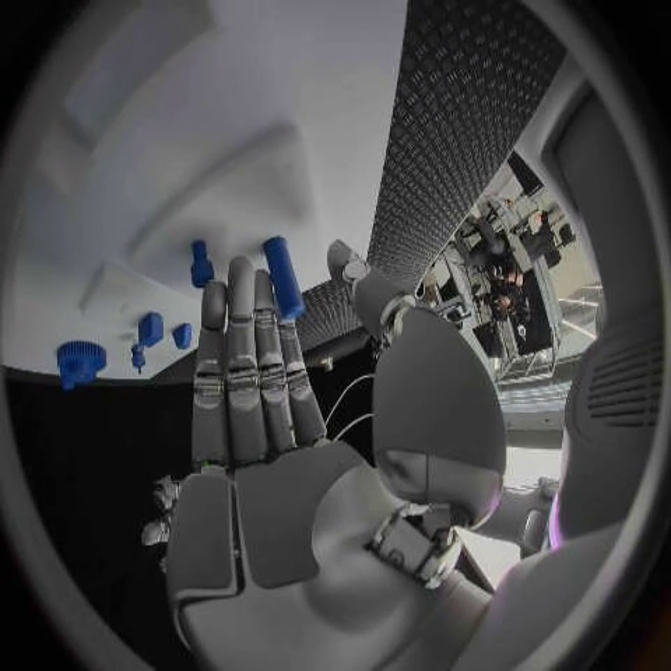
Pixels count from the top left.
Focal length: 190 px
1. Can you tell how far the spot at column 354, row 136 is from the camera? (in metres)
0.076 m
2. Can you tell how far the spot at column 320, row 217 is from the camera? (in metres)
0.122 m
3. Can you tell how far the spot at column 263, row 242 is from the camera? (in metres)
0.117 m
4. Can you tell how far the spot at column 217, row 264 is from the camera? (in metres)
0.113 m
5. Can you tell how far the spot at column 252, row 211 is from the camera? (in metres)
0.092 m
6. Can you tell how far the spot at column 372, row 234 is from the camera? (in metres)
0.174 m
